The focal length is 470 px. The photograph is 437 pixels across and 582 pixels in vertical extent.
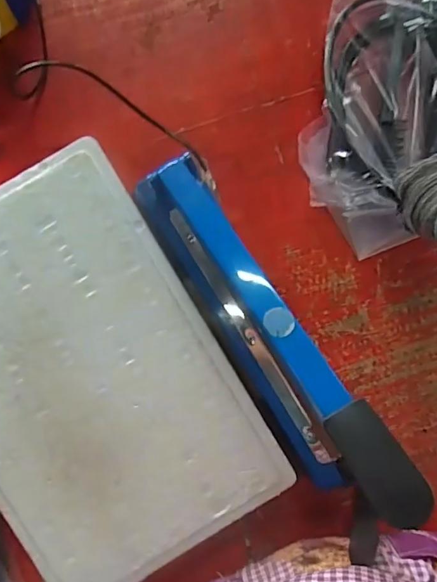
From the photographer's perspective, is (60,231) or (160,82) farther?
(160,82)

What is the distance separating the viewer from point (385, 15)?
0.571 m

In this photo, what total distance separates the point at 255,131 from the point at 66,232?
0.253 metres

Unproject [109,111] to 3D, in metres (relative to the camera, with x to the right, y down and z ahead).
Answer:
(-0.124, -0.199, 0.538)

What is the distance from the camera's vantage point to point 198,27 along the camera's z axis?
57.8cm

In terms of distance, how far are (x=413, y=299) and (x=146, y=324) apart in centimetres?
33.0

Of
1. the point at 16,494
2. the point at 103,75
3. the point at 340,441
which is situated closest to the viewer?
the point at 340,441

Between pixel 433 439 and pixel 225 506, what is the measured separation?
275 millimetres

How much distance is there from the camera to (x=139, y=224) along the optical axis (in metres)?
0.493

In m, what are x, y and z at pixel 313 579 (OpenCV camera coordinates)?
(0.074, 0.229, 0.364)

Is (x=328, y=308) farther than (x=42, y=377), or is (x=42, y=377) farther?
(x=328, y=308)

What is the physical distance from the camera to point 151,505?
484mm

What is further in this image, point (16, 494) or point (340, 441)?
point (16, 494)

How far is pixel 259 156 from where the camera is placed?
576 millimetres

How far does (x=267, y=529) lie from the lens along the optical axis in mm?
556

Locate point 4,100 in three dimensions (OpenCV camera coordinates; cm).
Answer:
(-24.5, -21.5, 53.9)

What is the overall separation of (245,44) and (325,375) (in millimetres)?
420

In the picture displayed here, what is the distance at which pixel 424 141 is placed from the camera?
588 mm

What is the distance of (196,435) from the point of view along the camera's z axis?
1.610 ft

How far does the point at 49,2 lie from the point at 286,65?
28.3cm

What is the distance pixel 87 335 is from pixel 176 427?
0.442 ft

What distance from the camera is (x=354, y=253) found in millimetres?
582

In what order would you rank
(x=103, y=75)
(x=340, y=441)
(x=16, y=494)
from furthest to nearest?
(x=103, y=75), (x=16, y=494), (x=340, y=441)
